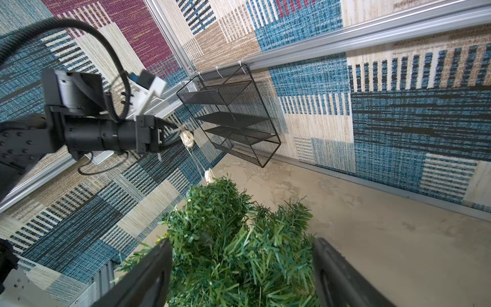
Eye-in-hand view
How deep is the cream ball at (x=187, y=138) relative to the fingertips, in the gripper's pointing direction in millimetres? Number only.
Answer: 271
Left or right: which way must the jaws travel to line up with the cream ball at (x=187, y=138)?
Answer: left
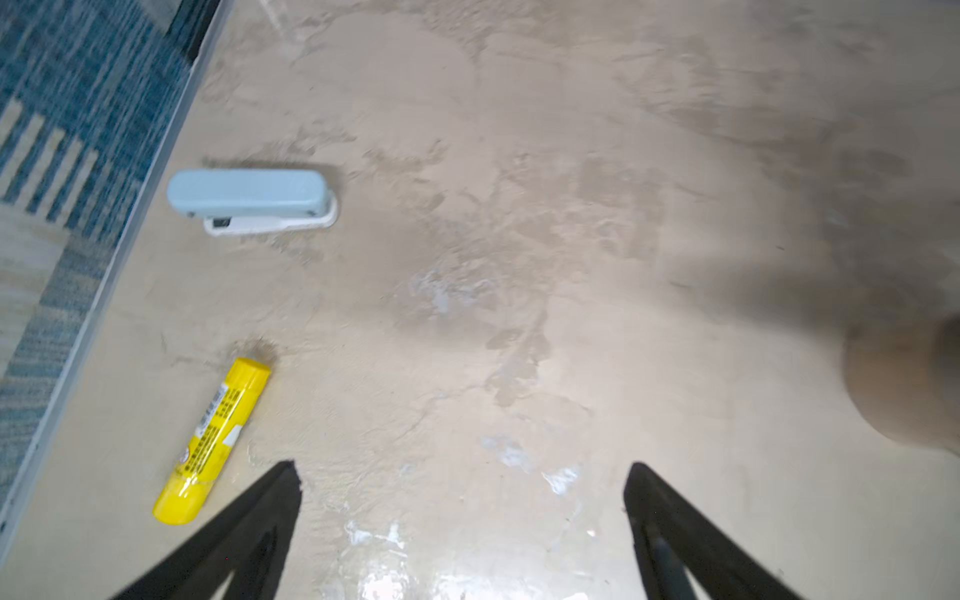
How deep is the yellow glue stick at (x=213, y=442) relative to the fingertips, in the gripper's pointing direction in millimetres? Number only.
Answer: 94
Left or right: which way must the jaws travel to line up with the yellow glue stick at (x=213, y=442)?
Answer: left
